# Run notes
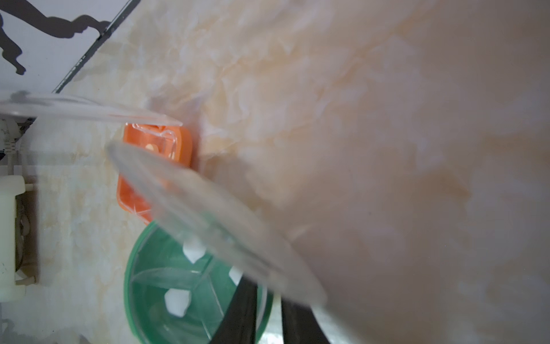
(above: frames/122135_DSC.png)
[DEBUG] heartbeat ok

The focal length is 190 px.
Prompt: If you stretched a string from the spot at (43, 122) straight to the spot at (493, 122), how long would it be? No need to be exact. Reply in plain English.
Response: The straight-line distance between the spot at (43, 122) and the spot at (493, 122) is 0.51 m.

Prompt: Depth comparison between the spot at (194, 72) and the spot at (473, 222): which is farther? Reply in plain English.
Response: Of the spot at (194, 72) and the spot at (473, 222), the one farther from the camera is the spot at (194, 72).

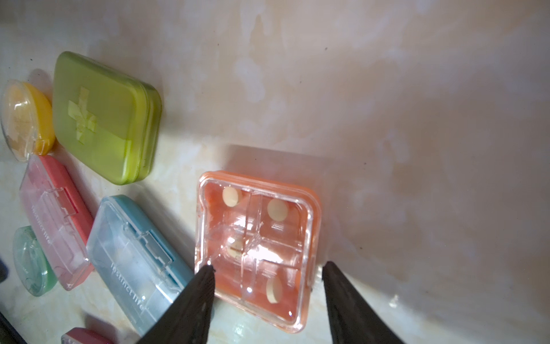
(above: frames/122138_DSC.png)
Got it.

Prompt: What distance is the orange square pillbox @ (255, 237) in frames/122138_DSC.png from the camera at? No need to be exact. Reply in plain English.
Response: The estimated depth of the orange square pillbox @ (255, 237) in frames/122138_DSC.png from the camera is 0.10 m.

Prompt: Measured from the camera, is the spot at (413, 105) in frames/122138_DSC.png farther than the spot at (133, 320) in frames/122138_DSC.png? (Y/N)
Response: N

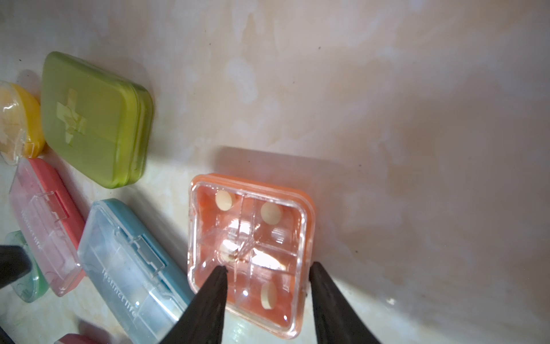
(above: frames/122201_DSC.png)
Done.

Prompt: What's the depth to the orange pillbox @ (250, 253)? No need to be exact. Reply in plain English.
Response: The distance from the camera to the orange pillbox @ (250, 253) is 0.10 m.

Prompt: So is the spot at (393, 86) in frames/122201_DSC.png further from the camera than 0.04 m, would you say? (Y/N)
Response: Y

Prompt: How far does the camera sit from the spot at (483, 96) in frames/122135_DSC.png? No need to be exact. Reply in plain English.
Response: The spot at (483, 96) in frames/122135_DSC.png has a depth from the camera of 0.07 m.

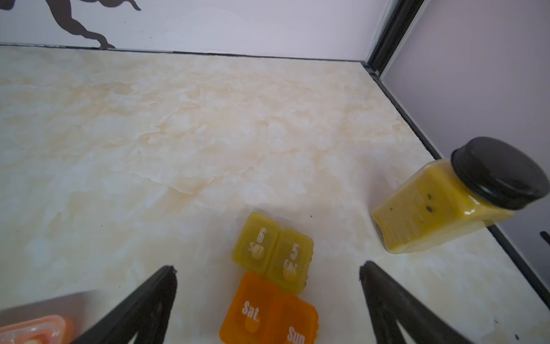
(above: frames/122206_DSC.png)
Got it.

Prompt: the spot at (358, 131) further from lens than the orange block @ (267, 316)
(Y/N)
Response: Y

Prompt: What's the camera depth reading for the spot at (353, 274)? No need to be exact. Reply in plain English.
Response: The camera sees the spot at (353, 274) at a depth of 0.18 m.

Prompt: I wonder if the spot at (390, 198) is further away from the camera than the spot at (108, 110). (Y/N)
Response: N

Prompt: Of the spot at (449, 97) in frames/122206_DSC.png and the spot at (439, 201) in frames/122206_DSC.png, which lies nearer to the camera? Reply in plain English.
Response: Depth-wise, of the spot at (449, 97) in frames/122206_DSC.png and the spot at (439, 201) in frames/122206_DSC.png, the nearer is the spot at (439, 201) in frames/122206_DSC.png.

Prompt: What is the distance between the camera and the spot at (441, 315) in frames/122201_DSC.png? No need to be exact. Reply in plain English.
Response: The camera sees the spot at (441, 315) in frames/122201_DSC.png at a depth of 0.09 m.

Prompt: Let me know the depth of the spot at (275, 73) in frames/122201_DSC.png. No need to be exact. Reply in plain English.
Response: In camera coordinates, the spot at (275, 73) in frames/122201_DSC.png has a depth of 0.10 m.

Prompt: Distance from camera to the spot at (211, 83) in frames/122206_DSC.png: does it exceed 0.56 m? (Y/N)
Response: N

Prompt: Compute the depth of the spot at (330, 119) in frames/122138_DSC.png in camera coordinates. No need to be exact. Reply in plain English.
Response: The spot at (330, 119) in frames/122138_DSC.png appears at a camera distance of 0.10 m.

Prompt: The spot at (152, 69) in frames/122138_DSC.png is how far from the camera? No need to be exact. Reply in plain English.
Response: Looking through the camera, the spot at (152, 69) in frames/122138_DSC.png is about 0.14 m away.

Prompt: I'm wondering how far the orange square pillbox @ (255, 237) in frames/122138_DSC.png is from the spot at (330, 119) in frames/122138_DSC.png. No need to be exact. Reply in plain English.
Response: A string stretched from the spot at (330, 119) in frames/122138_DSC.png to the orange square pillbox @ (255, 237) in frames/122138_DSC.png would measure 0.07 m.

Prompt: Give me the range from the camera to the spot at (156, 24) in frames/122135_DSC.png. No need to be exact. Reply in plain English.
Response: The spot at (156, 24) in frames/122135_DSC.png has a depth from the camera of 0.16 m.

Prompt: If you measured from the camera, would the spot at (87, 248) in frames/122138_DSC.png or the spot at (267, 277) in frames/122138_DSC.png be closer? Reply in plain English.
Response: When the spot at (87, 248) in frames/122138_DSC.png and the spot at (267, 277) in frames/122138_DSC.png are compared by distance to the camera, the closer is the spot at (267, 277) in frames/122138_DSC.png.

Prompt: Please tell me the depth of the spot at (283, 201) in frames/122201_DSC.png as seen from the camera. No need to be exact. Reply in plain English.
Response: The distance from the camera to the spot at (283, 201) in frames/122201_DSC.png comes out to 0.09 m.

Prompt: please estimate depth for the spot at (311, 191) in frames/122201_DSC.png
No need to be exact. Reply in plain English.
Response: The distance from the camera to the spot at (311, 191) in frames/122201_DSC.png comes out to 0.10 m.

